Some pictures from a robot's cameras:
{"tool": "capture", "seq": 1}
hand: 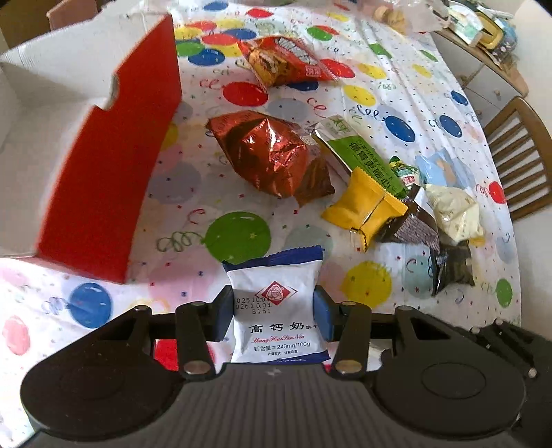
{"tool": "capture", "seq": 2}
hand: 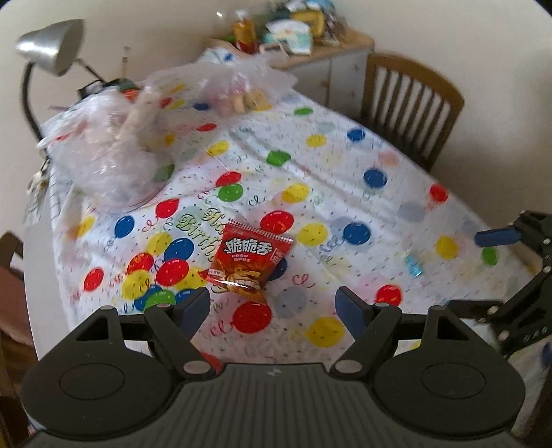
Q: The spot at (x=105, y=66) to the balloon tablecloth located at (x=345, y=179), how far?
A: ~0.786 metres
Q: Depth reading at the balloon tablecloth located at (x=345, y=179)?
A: About 0.429 metres from the camera.
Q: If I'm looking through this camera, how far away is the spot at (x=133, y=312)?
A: Close to 0.318 metres.
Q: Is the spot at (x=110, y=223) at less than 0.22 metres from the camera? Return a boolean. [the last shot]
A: false
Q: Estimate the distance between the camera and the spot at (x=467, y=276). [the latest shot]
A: Its depth is about 0.315 metres.
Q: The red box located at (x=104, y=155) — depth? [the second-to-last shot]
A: The red box located at (x=104, y=155) sits about 0.127 metres away.
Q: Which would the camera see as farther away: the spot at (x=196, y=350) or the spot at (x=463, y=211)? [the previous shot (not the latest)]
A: Probably the spot at (x=463, y=211).
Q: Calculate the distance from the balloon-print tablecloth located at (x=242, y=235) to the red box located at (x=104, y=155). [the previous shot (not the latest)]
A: Around 0.120 metres.
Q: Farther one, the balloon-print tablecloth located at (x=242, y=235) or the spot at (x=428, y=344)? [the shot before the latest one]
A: I'd go with the balloon-print tablecloth located at (x=242, y=235).
